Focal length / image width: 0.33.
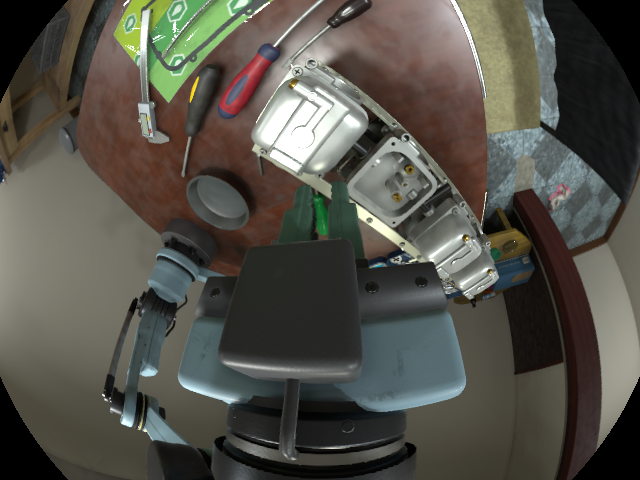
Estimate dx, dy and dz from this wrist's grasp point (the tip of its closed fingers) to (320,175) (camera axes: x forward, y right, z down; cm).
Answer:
(-0.8, -0.2, -1.6)

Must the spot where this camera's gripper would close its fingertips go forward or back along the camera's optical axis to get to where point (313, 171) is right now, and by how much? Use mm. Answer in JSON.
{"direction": "back", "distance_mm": 28}

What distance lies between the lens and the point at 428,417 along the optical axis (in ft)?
3.78

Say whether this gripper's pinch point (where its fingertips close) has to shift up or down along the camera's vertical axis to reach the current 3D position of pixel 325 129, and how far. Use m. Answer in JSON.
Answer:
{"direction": "up", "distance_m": 0.030}

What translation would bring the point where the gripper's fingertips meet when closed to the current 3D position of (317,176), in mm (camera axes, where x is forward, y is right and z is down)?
(-9, -5, -15)

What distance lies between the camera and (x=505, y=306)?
1.34m

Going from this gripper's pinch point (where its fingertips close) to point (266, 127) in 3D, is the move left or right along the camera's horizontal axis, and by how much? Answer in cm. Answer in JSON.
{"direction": "left", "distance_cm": 3.4}

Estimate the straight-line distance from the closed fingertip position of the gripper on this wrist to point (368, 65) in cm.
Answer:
16.3

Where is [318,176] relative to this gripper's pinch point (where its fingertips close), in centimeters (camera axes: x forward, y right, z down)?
(-0.7, -0.4, -1.5)

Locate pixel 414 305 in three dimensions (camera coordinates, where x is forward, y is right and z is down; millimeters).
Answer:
(60, 30, 21)

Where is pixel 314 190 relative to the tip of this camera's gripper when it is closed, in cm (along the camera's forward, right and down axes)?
(16.3, -1.1, -4.6)

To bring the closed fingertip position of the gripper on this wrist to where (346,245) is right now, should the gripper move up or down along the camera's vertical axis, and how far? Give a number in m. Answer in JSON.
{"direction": "down", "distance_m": 0.032}

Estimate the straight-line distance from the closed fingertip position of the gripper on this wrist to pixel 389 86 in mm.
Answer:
159

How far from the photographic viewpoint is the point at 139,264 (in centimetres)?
124.1

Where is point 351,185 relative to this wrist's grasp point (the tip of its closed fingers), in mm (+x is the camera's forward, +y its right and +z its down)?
(8, 23, -13)

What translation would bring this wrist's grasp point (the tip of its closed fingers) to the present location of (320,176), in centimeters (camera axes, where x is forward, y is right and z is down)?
(-0.9, -0.2, -1.5)

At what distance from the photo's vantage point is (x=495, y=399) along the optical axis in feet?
3.01
